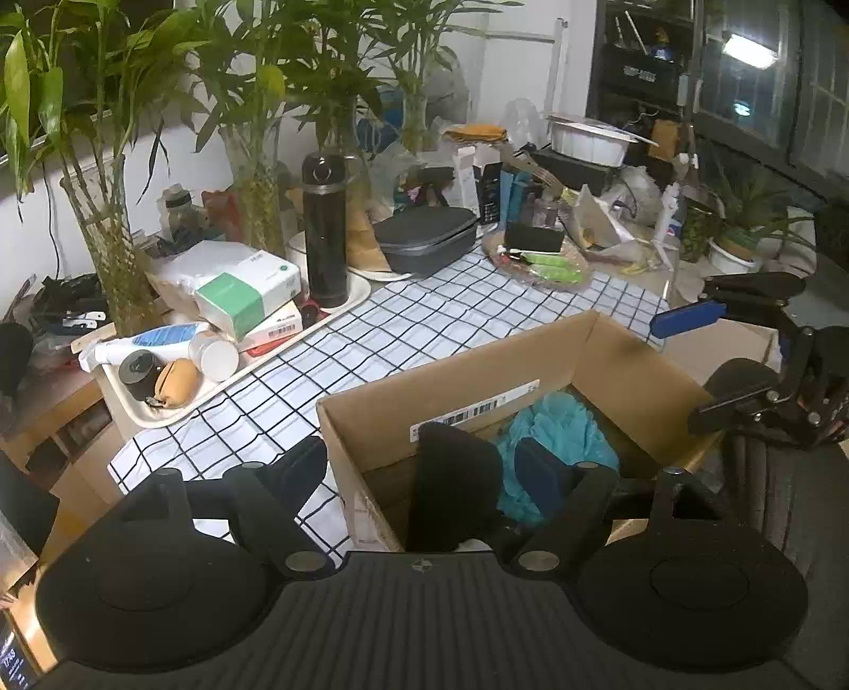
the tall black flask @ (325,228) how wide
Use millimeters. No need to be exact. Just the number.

62

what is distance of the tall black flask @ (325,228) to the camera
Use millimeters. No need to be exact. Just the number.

539

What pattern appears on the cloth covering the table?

The cloth has a grid of dark lines on a white background.

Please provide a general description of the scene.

The photo shows a cluttered indoor table with an open container in the foreground and a tray of assorted items to the left. Tall leafy plants stand in glass vases along the back, and various household items fill the far end. Parts of a dark gripper are visible along the bottom and at the right.

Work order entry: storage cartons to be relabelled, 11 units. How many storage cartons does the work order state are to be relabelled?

The work order states that 11 units are to be relabelled.

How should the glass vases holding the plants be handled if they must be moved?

They should be held upright with a steady grip and moved slowly, as glass may break and the tall plants could make them tip.

